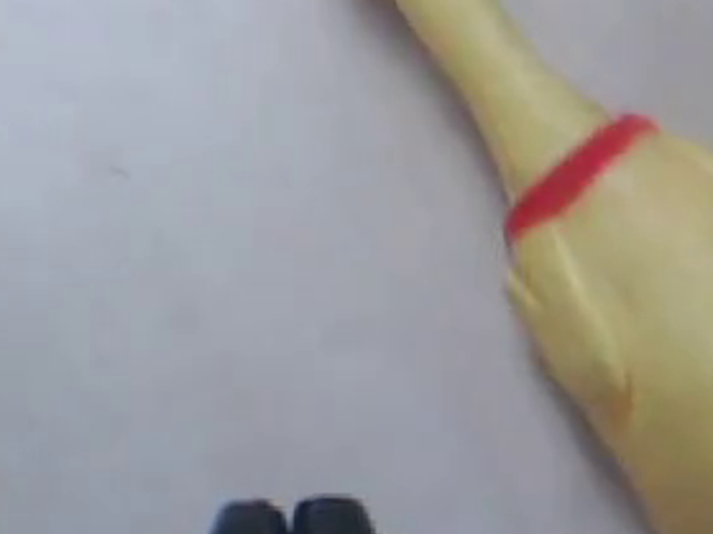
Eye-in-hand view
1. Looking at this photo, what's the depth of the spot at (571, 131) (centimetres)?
37cm.
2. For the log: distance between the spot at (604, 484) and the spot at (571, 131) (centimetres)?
11cm.
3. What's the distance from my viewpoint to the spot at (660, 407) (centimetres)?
34cm.
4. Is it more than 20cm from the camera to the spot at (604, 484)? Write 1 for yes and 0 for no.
1
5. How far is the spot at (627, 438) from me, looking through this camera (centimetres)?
35cm.
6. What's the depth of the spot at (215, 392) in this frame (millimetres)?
399mm.
